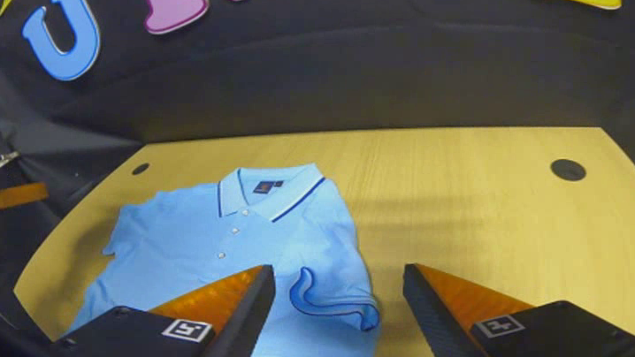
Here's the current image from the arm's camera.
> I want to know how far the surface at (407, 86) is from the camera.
392 millimeters
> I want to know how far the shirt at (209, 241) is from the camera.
345 millimeters
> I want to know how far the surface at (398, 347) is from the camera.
191 millimeters
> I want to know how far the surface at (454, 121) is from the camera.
435 millimeters
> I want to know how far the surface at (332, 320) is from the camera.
229 millimeters
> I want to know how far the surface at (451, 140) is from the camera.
424 millimeters
